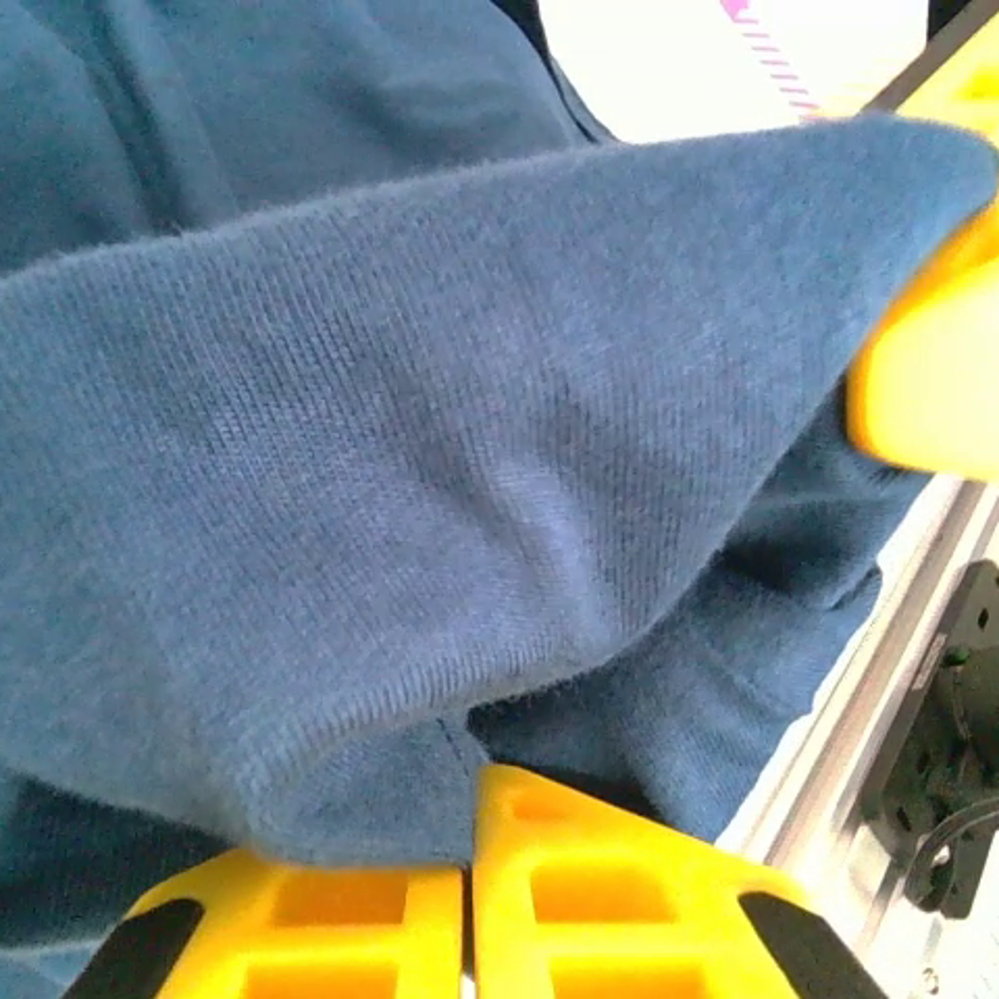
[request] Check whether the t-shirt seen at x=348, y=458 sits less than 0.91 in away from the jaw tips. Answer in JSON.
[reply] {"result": false}
